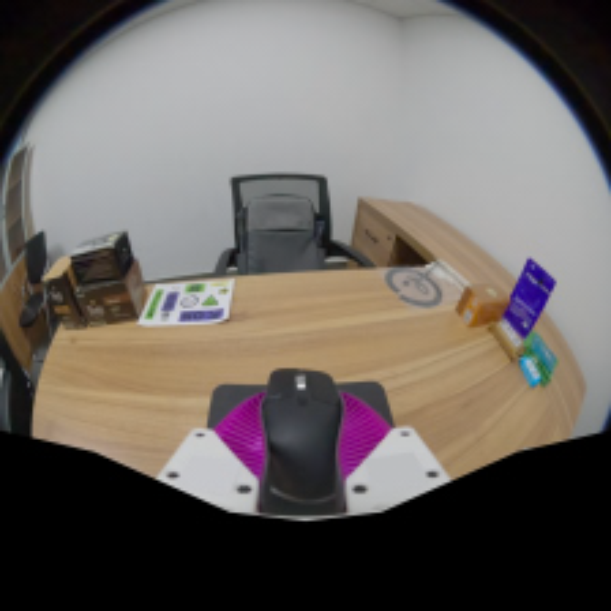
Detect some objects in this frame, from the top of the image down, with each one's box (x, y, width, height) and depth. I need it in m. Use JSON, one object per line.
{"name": "black office chair", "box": [215, 175, 159, 100], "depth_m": 0.862}
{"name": "wooden cabinet", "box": [352, 199, 82, 68], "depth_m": 1.086}
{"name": "brown cardboard box", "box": [76, 259, 69, 68], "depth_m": 0.356}
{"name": "sticker sheet", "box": [379, 262, 87, 46], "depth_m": 0.590}
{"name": "sticker sheet", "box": [139, 278, 96, 49], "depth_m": 0.460}
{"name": "small orange box", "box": [456, 284, 54, 43], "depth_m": 0.424}

